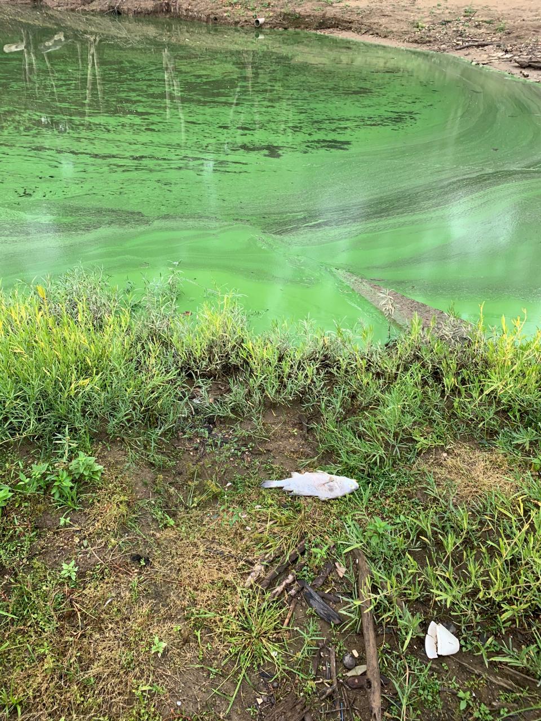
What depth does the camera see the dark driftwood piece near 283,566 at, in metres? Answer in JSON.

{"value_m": 1.610}

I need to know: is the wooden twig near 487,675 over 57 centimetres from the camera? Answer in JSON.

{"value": true}

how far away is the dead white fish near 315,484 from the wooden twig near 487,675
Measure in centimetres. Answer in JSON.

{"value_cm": 65.3}

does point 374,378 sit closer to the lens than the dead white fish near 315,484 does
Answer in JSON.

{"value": false}

